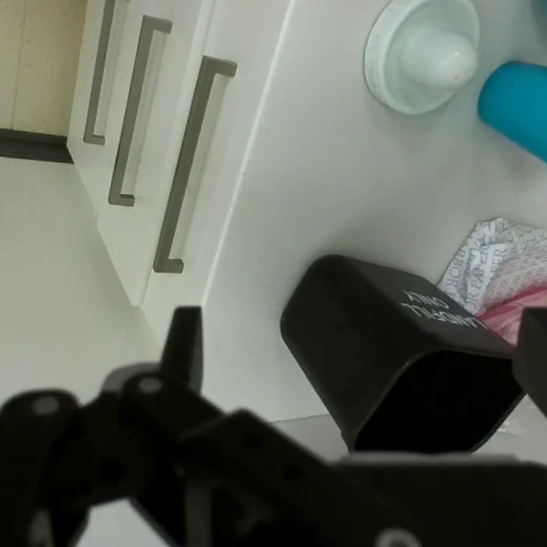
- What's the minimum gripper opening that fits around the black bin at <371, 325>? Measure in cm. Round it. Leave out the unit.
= 23
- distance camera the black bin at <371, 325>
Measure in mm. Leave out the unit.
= 482
